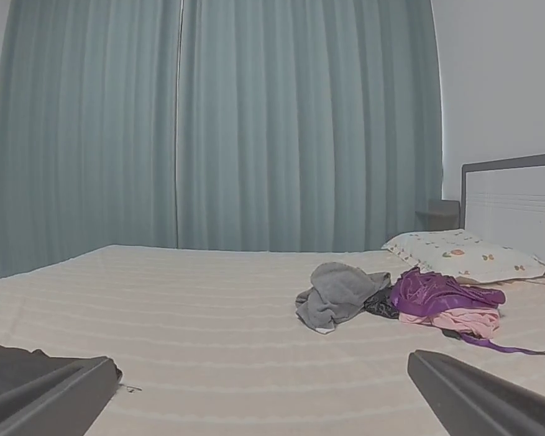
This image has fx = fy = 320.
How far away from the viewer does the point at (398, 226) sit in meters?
1.95 metres
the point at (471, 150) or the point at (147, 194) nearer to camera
the point at (471, 150)
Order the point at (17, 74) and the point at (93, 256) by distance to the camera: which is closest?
the point at (93, 256)
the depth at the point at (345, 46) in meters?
1.84 metres
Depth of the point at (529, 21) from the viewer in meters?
0.97 metres
